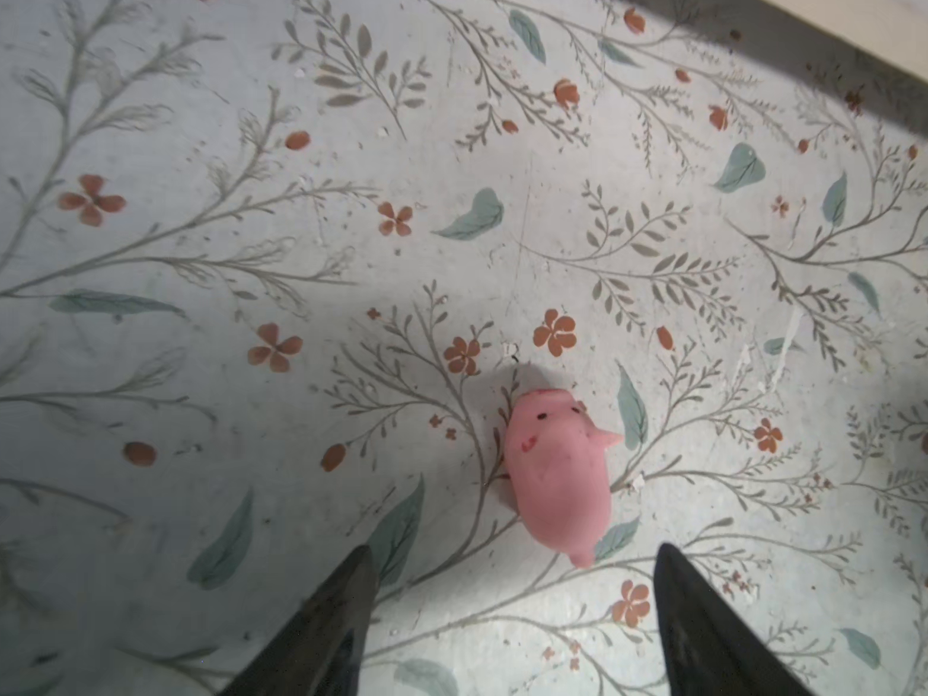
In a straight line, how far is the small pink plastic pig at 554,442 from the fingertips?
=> ~3.5 centimeters.
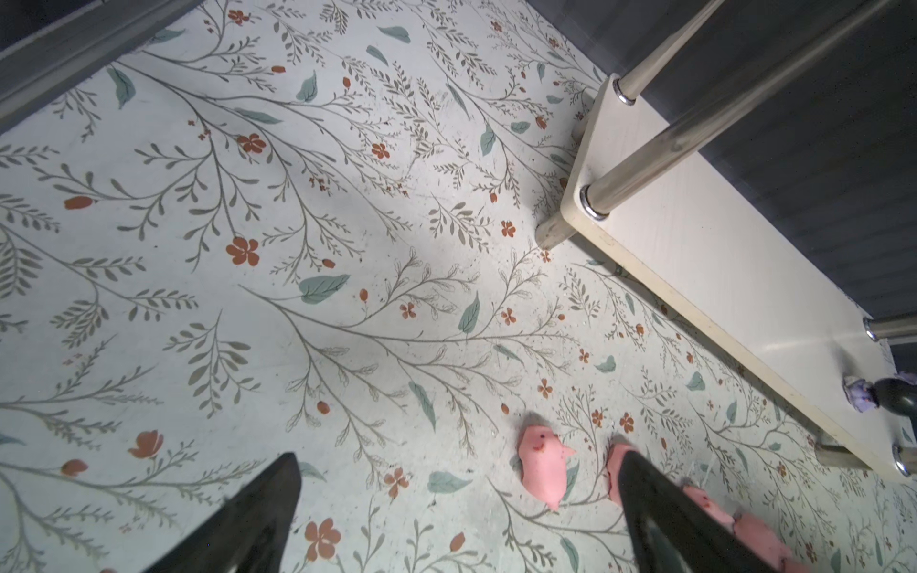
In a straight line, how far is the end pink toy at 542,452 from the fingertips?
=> ~14.9 centimeters.
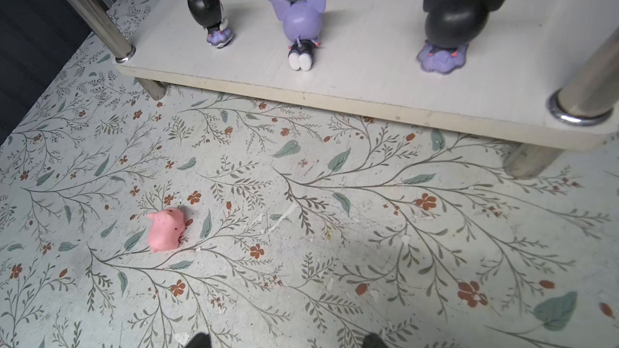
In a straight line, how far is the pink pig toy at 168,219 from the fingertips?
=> ~20.3 centimeters.
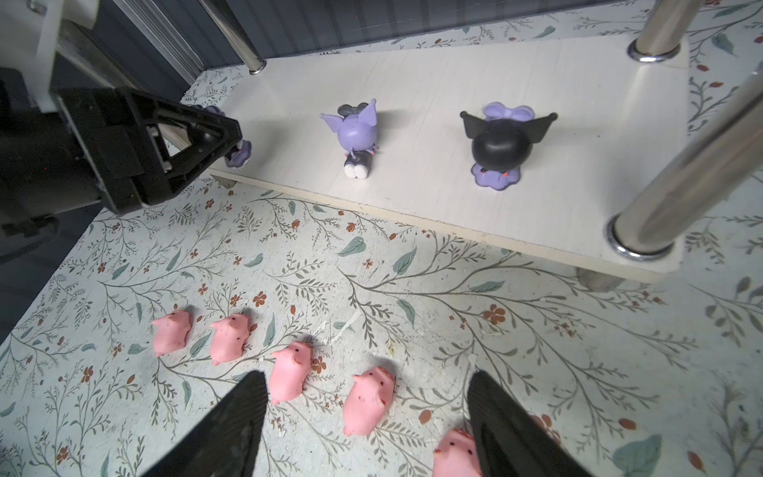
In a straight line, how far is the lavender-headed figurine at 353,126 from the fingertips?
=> ~19.1 centimeters.
